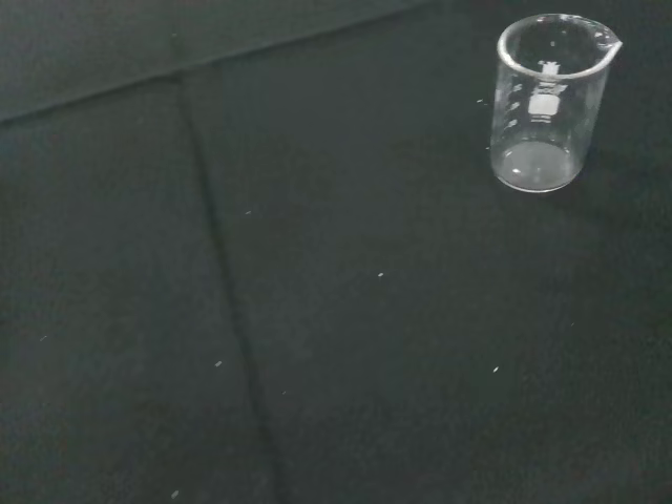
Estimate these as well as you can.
| pixel (x=68, y=442) or pixel (x=187, y=24) farther away | pixel (x=187, y=24) |
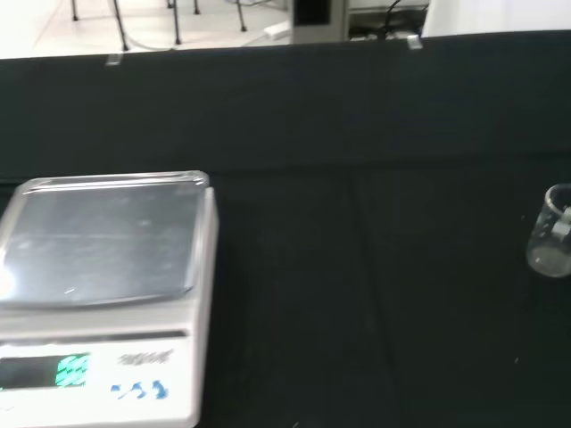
| pixel (x=532, y=159) or pixel (x=111, y=15) farther away | pixel (x=111, y=15) |
